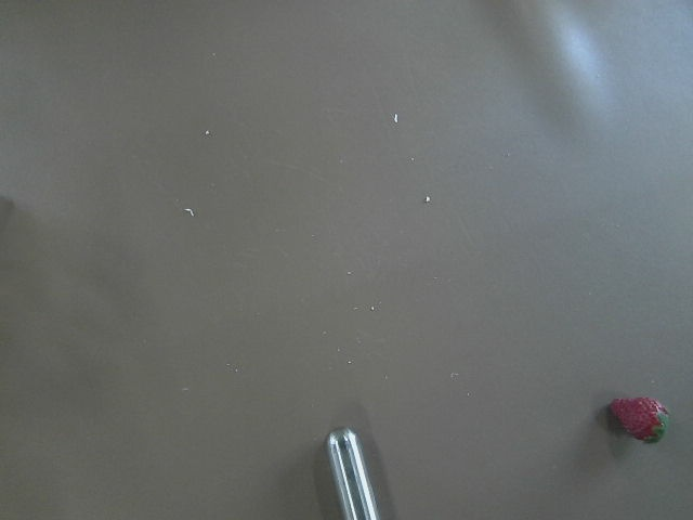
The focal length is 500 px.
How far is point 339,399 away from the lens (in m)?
0.344

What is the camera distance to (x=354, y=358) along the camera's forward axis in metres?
0.352

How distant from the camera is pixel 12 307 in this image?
0.327 meters

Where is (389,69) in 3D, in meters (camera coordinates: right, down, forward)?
(0.034, -0.158, 0.411)

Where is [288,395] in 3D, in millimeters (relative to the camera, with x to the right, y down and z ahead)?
(-39, 90, 339)

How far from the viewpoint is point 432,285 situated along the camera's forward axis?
0.373 metres

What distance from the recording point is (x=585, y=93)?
1.427 ft

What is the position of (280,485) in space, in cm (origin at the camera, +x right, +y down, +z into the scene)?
(-4.3, 14.4, 32.6)

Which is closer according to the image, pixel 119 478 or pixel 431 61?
pixel 119 478

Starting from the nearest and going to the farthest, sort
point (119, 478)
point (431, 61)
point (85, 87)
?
point (119, 478) < point (85, 87) < point (431, 61)

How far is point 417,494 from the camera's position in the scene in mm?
337

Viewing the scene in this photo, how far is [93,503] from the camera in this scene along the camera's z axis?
12.11 inches

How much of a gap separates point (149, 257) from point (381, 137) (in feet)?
0.639

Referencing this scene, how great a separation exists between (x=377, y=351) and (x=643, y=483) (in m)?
0.216

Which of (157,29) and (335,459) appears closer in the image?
(335,459)

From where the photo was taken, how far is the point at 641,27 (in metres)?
0.462

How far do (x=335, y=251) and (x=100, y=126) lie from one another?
7.58 inches

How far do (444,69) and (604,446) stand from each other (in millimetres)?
317

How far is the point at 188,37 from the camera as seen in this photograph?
39.1 cm

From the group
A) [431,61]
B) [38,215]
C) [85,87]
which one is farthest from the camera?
[431,61]

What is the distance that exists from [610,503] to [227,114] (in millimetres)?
396

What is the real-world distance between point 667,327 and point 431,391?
7.86 inches

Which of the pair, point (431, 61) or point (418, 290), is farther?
point (431, 61)
